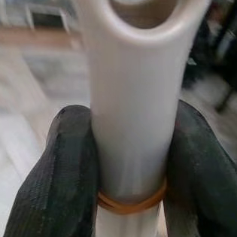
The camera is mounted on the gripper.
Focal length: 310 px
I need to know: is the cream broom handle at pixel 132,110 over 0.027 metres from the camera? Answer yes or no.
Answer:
Yes.
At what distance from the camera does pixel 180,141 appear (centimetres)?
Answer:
Approximately 7.4 centimetres.
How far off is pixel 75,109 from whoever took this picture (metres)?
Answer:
Approximately 0.083 metres.
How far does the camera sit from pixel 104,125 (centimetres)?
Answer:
Approximately 7.2 centimetres.
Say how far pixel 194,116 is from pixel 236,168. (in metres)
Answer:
Approximately 0.019 metres.
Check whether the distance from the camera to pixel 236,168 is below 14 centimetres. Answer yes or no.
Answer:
Yes.
